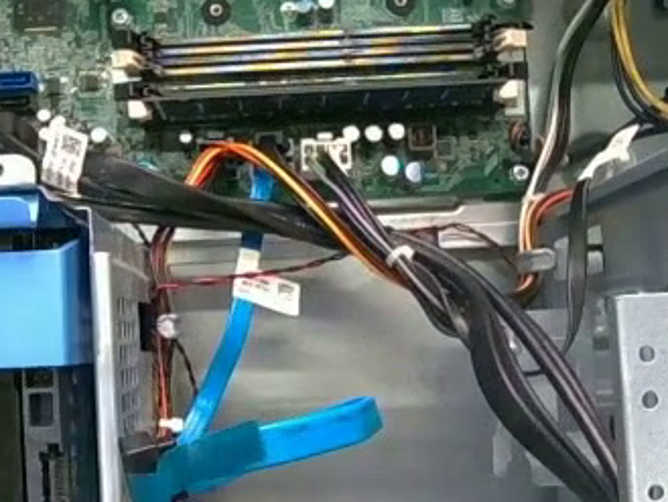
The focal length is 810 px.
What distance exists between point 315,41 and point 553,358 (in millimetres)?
158

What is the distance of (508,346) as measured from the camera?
0.769 ft

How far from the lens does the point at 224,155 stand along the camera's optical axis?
0.968 ft

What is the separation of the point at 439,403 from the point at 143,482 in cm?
16.6

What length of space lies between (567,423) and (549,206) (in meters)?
0.104

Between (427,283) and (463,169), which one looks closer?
(427,283)

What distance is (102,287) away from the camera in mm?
187

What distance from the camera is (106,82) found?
0.325 metres

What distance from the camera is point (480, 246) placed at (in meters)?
0.335

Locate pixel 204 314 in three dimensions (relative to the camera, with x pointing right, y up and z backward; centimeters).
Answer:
(-5.4, -2.6, -33.0)

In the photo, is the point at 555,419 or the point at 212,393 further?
the point at 212,393

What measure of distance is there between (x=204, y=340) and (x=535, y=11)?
0.638ft

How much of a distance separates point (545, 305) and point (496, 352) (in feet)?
0.271

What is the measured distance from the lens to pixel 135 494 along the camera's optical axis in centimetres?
19.9

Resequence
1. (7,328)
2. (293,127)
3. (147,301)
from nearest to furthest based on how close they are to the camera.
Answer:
(7,328) → (147,301) → (293,127)

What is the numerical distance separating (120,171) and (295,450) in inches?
4.21

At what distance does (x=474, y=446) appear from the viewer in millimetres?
336

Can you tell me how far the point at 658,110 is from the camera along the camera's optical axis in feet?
1.005

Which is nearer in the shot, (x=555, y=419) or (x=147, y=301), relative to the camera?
(x=555, y=419)

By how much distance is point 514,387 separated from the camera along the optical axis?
0.220 metres

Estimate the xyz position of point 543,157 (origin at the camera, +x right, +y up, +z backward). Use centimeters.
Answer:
(8.1, 3.6, -32.4)

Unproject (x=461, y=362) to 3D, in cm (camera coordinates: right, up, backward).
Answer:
(5.3, -4.7, -34.0)

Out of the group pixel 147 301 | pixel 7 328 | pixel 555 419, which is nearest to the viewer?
pixel 7 328
